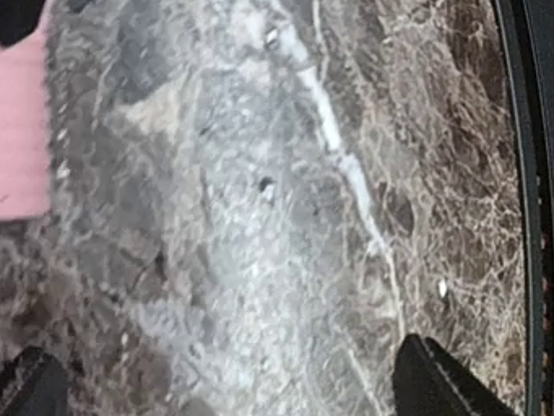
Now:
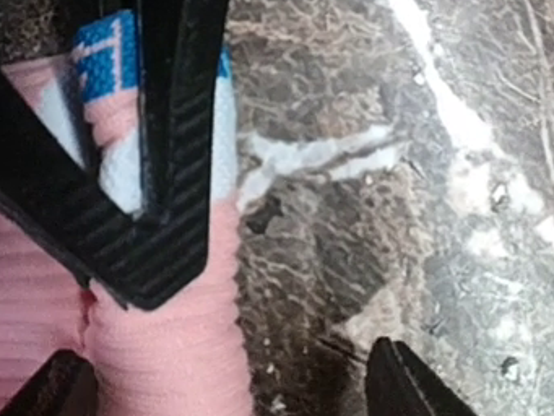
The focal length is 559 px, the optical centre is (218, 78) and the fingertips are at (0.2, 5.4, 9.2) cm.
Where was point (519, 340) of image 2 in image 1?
[276, 163]
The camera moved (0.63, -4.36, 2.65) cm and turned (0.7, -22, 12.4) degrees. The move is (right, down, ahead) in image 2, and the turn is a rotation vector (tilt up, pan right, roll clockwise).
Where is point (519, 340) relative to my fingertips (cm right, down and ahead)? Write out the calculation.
In image 1: (276, 163)
Lens distortion: too large to triangulate
Depth ≈ 10.2 cm
Right of the camera ≈ 6.7 cm
Down from the camera ≈ 5.8 cm
Offset = (right, down, depth) − fingertips = (6.7, 5.8, 10.2) − (0.2, 5.4, 9.2) = (6.5, 0.4, 1.0) cm
Would the fingertips close on that exact spot? no
